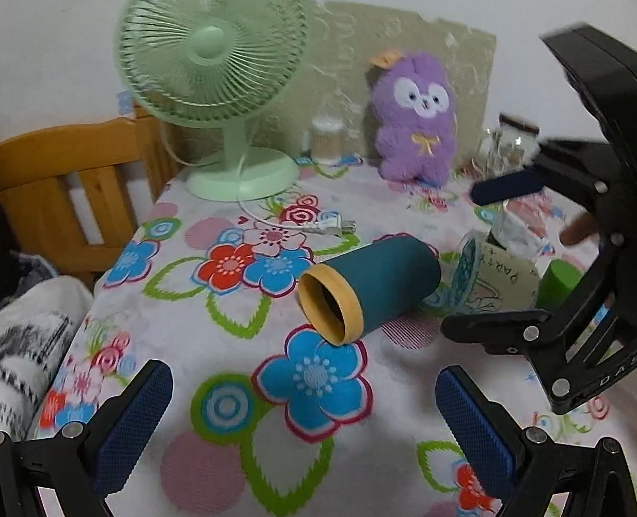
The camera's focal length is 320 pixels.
Find the distance between the spot at pixel (202,506) and the camera. Measure in mm. A rough figure will do. 137 mm.
Give me the depth of the spot at pixel (472,372). Measure in mm. A rough figure will do. 221 mm.
Is it the case that the spot at pixel (163,469) is closer to the camera than the spot at pixel (273,204)? Answer yes or no. Yes.
Which has more distance from the camera: the spot at pixel (298,255) or the spot at pixel (242,214)? The spot at pixel (242,214).
Checking: how far is the spot at pixel (62,153) from my camera right now? Measure in mm. A rough figure will do. 451 mm.
Report the point-to-point distance between the spot at pixel (298,255) and the spot at pixel (273,204). Measure in mm. A rough figure will do. 115 mm.
How far is the spot at pixel (62,153) located from the spot at pixel (202,506)? Measure in mm. A rough figure will do. 649 mm.
